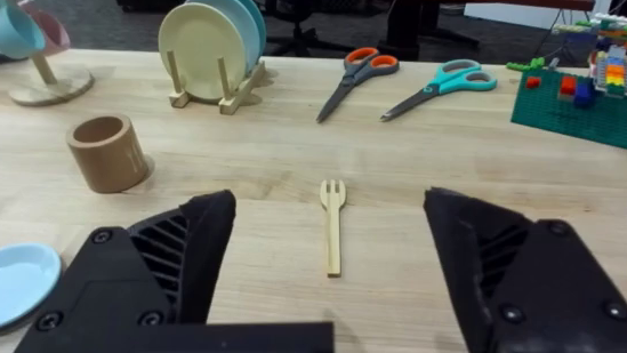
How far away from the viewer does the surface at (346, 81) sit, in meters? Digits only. 0.567
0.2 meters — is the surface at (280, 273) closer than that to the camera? no
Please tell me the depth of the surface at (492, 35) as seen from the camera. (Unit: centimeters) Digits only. 261.0
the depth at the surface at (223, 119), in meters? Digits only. 0.517
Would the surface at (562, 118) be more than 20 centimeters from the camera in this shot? yes
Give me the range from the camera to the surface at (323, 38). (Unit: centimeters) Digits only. 259.7
